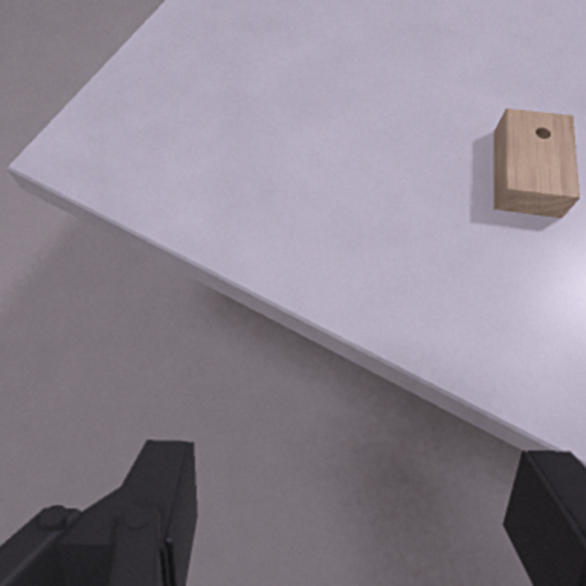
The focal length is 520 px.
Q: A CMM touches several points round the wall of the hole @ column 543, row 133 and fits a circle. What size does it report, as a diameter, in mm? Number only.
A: 11
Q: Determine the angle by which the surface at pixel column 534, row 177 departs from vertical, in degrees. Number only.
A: 90
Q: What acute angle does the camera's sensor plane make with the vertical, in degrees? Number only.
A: 65
